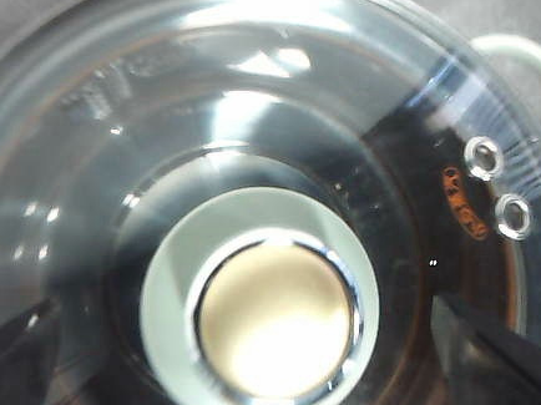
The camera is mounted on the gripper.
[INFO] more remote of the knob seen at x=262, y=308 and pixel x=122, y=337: Pixel x=122, y=337
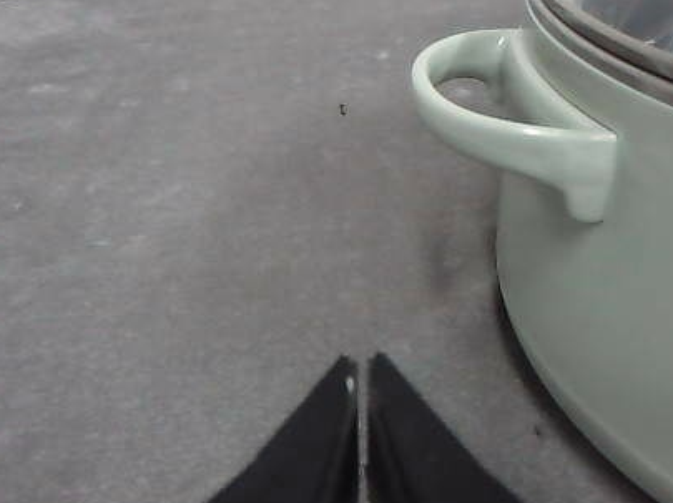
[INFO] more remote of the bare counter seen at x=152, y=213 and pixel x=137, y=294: The bare counter seen at x=152, y=213
